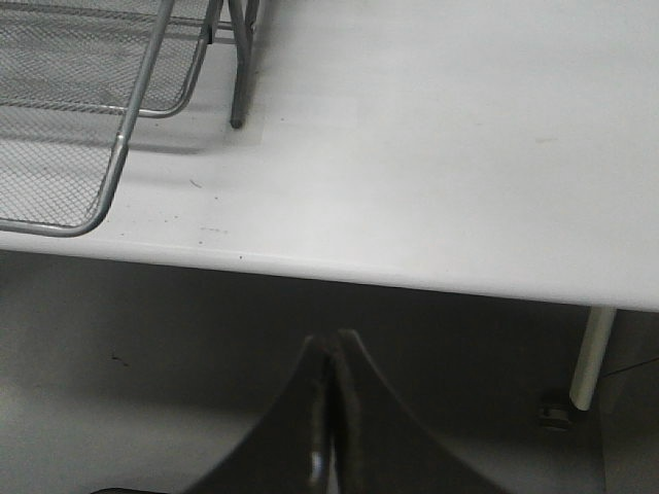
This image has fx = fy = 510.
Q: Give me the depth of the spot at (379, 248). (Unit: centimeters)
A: Around 36.4 cm
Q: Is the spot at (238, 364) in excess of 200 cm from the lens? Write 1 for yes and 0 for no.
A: 0
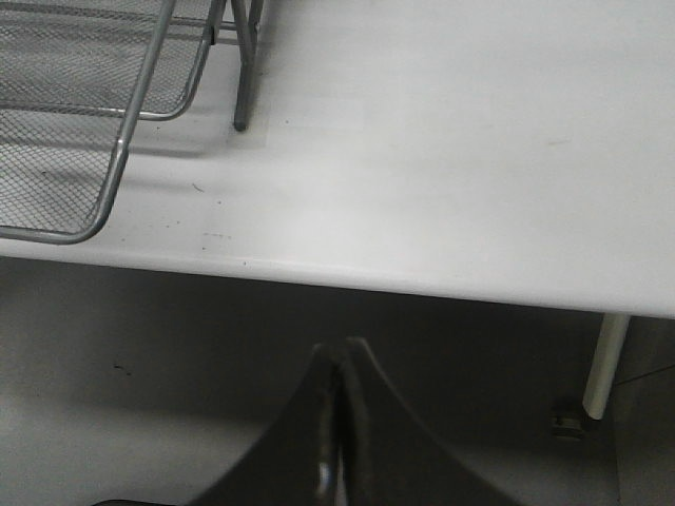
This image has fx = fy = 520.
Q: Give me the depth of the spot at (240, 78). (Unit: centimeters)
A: Around 41.3 cm
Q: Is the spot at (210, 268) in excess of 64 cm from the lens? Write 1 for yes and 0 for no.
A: 0
